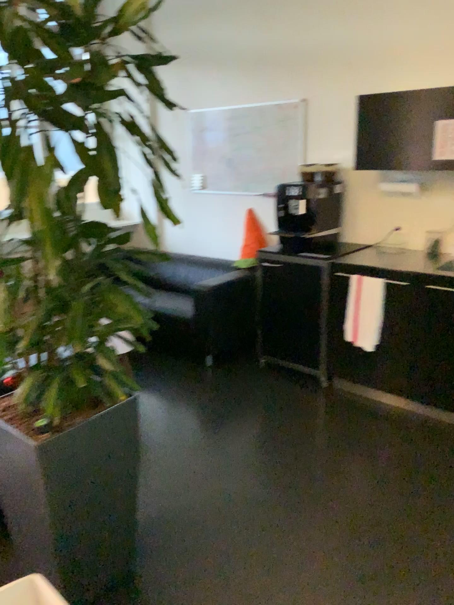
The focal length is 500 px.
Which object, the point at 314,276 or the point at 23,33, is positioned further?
the point at 314,276

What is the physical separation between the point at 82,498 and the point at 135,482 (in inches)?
10.6

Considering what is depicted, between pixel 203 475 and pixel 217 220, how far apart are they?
8.10 ft

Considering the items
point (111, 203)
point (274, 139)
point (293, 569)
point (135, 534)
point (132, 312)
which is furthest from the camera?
point (274, 139)

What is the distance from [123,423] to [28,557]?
0.55 m

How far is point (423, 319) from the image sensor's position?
2832mm

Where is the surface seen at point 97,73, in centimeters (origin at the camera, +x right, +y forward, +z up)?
(-36, 140, 62)

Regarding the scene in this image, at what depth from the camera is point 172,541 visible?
2.11 meters

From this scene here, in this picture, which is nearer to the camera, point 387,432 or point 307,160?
point 387,432

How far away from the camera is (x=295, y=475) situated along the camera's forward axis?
8.28ft

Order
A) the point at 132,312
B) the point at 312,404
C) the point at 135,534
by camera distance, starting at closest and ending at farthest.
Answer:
the point at 132,312 → the point at 135,534 → the point at 312,404

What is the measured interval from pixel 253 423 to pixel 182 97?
114 inches

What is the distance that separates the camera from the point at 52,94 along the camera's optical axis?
54.2 inches

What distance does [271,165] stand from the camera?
394 centimetres

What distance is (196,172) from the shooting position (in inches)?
174

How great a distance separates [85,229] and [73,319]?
29 cm

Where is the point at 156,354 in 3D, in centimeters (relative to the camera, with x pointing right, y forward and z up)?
(-56, 401, -47)

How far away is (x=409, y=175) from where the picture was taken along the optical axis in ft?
10.7

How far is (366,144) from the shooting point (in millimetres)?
3066

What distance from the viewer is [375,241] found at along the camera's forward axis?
355 centimetres

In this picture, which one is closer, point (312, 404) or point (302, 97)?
point (312, 404)

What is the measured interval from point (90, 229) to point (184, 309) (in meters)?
2.11

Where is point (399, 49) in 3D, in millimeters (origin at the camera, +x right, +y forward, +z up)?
(1090, 3145, 1546)
